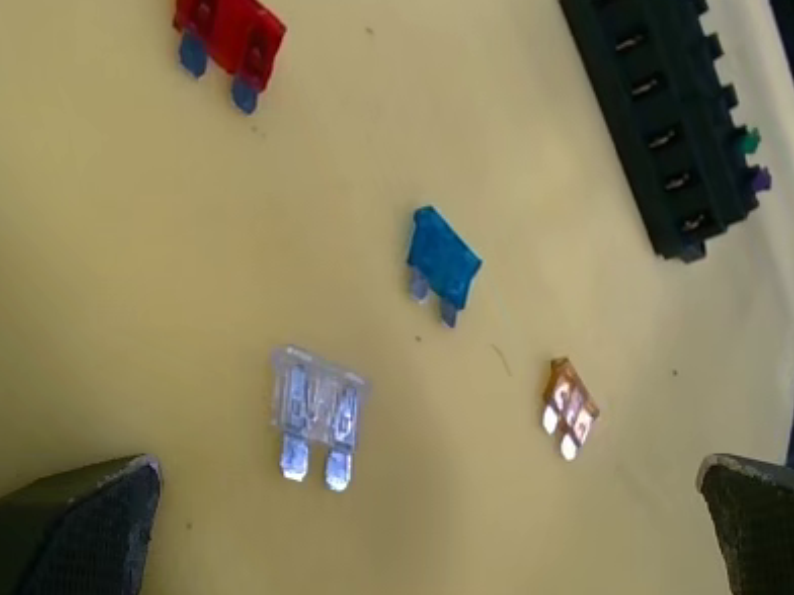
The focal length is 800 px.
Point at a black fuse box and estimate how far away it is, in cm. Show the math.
Location: (632, 11)
Edge pixels: (604, 114), (715, 74)
Span in pixels = sqrt((715 - 604)^2 + (114 - 74)^2) = 118 px
Actual span: about 3.5 cm
Distance = focal length * actual span / span in pixels = 800 * 3.5 / 118 = 23.7 cm
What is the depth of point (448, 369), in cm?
15.7
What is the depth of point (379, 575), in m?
0.127
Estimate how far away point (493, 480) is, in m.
0.161
